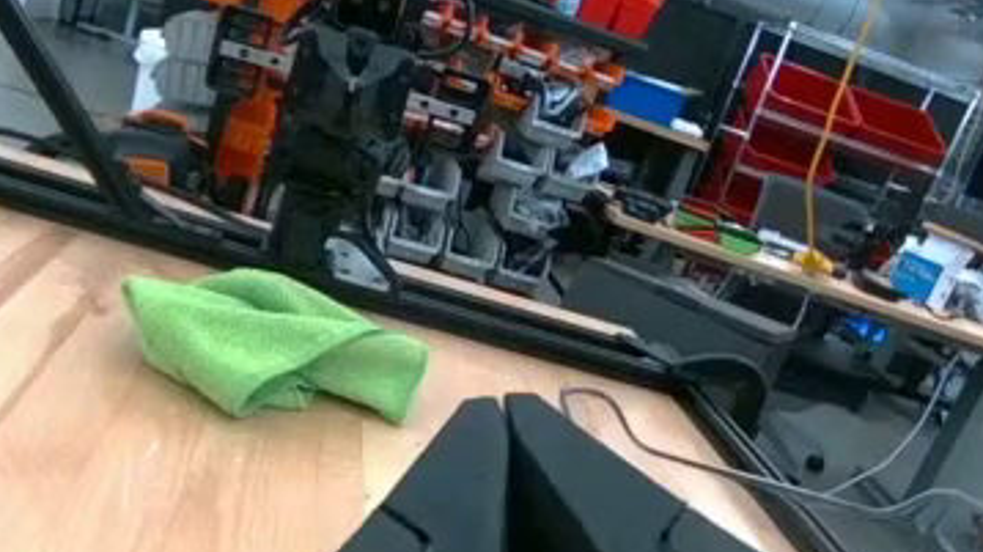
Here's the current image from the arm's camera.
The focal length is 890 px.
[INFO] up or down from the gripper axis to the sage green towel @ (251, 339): down
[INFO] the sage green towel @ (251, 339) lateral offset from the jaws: left: 10.6 cm
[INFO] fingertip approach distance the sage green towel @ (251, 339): 38.6 cm
